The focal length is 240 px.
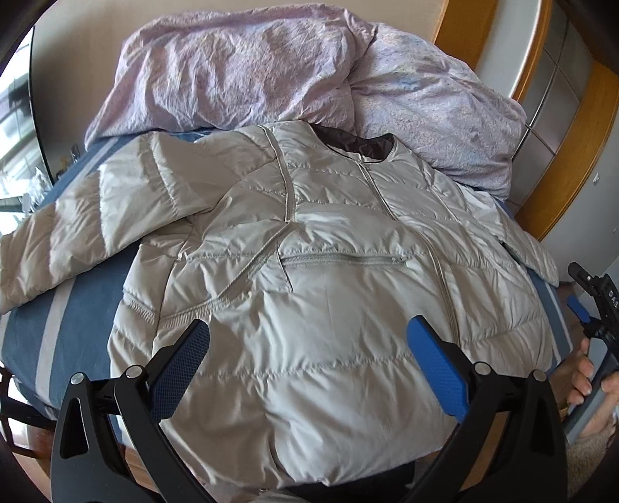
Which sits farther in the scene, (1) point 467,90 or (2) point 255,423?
(1) point 467,90

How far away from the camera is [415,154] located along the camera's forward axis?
1.553 feet

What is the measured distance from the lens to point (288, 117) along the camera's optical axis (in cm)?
40.8

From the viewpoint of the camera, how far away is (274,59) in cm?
34.6

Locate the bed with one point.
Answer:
(77, 317)

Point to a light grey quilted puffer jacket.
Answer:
[329, 263]

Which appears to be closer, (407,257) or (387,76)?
(407,257)

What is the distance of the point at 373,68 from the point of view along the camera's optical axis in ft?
1.325

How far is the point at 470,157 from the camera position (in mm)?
473

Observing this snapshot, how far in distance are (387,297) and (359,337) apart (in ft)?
0.149

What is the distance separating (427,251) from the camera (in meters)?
0.236

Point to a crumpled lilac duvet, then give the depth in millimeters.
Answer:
[271,74], 358 millimeters

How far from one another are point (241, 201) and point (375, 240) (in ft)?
0.478

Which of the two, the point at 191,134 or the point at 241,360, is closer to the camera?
the point at 241,360

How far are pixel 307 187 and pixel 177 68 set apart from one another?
0.390 meters

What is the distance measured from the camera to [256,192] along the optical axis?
0.870 ft

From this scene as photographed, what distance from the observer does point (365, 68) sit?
1.358ft

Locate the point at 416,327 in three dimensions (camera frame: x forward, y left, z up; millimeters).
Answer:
(97, -49, -34)

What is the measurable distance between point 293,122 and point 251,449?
0.466 m

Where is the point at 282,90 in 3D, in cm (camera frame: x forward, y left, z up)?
(38.3, 5.0, 31.1)
